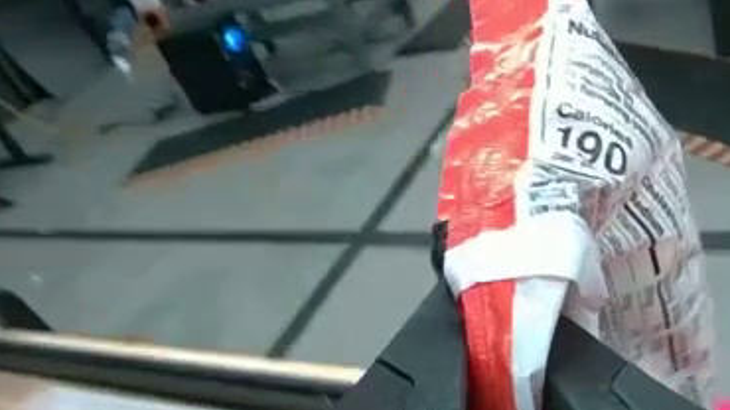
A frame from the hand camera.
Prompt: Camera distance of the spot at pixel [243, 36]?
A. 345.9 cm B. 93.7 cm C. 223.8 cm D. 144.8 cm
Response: A

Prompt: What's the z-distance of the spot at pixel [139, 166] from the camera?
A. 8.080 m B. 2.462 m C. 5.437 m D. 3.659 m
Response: D

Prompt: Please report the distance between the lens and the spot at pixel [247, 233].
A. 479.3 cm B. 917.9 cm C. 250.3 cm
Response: C

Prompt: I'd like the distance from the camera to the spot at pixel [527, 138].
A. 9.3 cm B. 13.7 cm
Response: A

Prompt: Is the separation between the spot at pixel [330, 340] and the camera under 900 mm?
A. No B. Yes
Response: A

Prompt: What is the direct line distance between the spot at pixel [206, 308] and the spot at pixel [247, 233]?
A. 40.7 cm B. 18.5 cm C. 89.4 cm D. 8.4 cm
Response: A

